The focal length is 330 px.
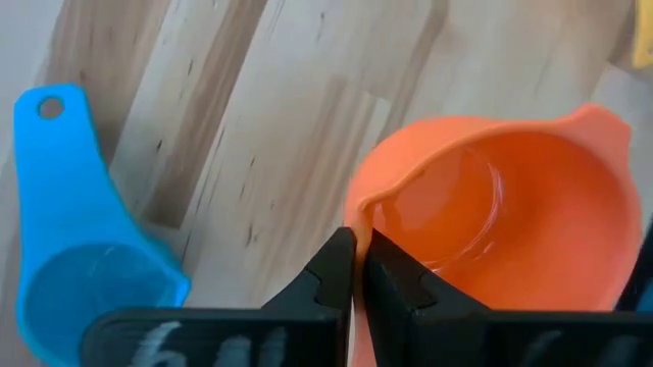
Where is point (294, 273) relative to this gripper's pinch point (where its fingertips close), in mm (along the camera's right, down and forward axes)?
(-31, 34, 91)

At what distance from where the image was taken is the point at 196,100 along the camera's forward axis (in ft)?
0.585

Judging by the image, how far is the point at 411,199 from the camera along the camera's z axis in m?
0.137

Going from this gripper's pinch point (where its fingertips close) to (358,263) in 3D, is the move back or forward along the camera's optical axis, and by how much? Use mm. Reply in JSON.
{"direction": "back", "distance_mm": 18}

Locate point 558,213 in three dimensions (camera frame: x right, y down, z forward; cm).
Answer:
(8.6, 1.0, 12.2)

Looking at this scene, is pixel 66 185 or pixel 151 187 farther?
pixel 151 187

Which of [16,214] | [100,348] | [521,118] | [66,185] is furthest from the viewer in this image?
[521,118]

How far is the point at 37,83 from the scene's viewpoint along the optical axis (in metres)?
0.163

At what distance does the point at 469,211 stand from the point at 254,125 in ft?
0.394

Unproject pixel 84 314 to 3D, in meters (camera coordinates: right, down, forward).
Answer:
(-0.118, 0.062, 0.157)

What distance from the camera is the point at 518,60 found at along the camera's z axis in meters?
0.213

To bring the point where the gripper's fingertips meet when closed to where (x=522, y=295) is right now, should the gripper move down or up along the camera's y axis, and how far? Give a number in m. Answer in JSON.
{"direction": "down", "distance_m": 0.023}

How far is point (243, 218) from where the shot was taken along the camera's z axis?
0.626 feet

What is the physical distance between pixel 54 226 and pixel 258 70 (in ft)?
0.399

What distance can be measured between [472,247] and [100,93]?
0.197 meters

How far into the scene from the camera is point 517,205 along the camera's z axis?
13.4cm

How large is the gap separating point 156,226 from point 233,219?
41 mm

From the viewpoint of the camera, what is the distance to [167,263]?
15.5 cm

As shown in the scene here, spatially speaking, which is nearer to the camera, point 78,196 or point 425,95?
point 78,196

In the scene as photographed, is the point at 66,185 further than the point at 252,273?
No

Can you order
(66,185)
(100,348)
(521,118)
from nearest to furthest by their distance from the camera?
(100,348), (66,185), (521,118)

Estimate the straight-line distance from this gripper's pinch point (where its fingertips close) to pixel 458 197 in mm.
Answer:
55

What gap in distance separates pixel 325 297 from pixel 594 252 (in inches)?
4.23

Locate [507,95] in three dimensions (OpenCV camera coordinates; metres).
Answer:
(0.117, -0.060, 0.215)

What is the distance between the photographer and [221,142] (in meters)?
0.183

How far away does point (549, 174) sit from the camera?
0.389 feet

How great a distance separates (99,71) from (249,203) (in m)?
0.102
